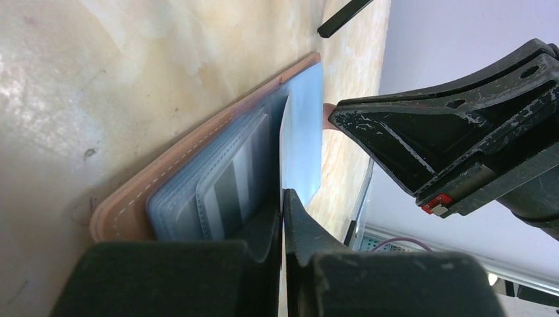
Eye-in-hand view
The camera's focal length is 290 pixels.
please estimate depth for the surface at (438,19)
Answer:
~47.6 cm
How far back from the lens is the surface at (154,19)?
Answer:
~7.0 cm
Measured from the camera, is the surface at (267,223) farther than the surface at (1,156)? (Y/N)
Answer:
Y
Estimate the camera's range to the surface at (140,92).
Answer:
~7.1 cm
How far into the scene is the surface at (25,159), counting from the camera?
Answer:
~5.2 cm
